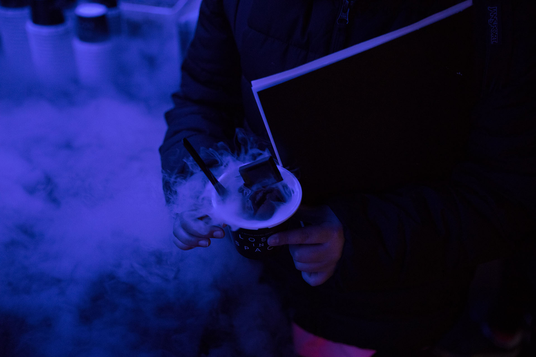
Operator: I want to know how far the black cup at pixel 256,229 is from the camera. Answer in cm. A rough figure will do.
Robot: 45 centimeters
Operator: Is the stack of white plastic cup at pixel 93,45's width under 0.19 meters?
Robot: Yes
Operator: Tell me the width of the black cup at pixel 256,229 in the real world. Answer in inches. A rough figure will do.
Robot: 4 inches
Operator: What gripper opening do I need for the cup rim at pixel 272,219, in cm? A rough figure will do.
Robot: 9 centimeters
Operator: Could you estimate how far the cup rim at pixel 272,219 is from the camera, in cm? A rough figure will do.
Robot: 45 centimeters
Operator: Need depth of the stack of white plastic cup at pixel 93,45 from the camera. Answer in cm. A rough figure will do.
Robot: 95 centimeters
